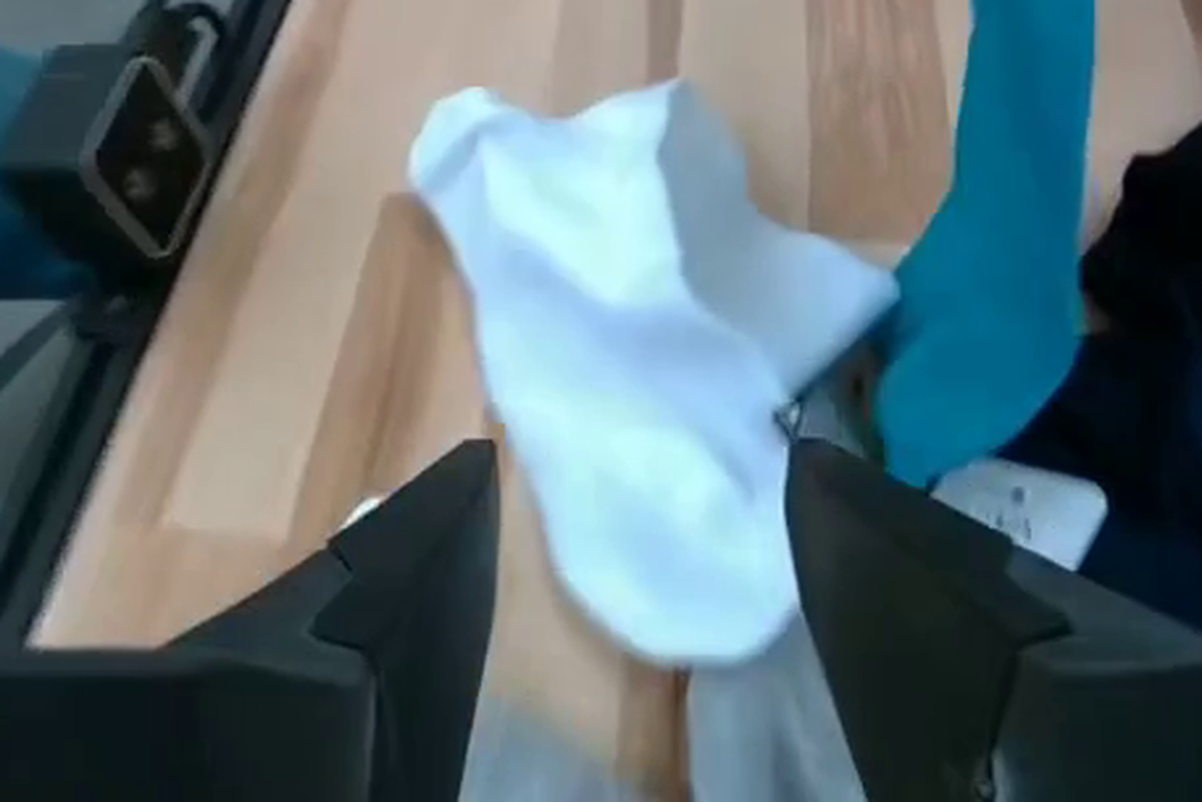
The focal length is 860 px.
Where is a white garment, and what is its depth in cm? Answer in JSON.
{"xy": [666, 311], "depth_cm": 18.1}
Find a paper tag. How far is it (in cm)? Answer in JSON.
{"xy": [1034, 503], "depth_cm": 17.7}
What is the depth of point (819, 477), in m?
0.092
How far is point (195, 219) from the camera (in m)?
0.263
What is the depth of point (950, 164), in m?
0.267
